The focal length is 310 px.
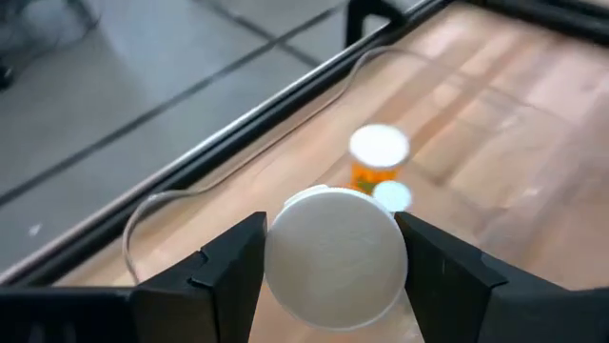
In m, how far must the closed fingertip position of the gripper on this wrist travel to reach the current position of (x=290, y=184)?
0.20

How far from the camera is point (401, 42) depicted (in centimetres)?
43.3

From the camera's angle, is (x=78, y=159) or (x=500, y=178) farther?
(x=78, y=159)

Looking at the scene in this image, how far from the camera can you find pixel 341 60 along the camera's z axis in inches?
15.62

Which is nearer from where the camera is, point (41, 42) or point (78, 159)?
point (78, 159)

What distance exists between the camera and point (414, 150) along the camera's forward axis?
0.33 m

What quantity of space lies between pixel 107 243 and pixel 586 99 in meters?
0.53

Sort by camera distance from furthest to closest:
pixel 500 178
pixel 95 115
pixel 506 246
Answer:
pixel 95 115
pixel 500 178
pixel 506 246

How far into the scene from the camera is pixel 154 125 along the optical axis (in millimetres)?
1659

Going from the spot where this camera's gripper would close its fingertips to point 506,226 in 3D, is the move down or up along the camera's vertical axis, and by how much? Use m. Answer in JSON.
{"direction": "down", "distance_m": 0.027}

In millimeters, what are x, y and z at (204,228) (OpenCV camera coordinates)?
(-97, 52, 293)

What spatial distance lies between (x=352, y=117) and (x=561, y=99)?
0.786ft

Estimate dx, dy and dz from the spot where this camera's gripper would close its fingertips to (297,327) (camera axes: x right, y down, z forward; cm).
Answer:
(-1.7, 10.2, 13.4)

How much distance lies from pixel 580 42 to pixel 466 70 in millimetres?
163

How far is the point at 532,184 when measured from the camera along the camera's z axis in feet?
0.95

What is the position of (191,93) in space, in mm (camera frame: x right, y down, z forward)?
(-663, -463, 1777)

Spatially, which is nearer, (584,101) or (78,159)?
(584,101)

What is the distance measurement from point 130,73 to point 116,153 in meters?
0.67

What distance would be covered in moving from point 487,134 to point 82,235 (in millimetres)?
420

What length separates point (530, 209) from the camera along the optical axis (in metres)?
0.27

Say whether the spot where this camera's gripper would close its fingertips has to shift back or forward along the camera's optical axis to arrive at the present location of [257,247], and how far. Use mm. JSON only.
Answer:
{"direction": "back", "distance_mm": 21}

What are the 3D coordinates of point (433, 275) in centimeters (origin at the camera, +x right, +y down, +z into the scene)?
(3.2, 2.6, 7.8)

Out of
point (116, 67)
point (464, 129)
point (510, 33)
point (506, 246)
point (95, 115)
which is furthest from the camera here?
point (116, 67)

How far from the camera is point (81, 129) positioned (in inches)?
66.78

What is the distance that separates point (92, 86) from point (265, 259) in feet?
7.64

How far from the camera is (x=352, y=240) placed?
93mm

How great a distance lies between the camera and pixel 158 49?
81.68 inches
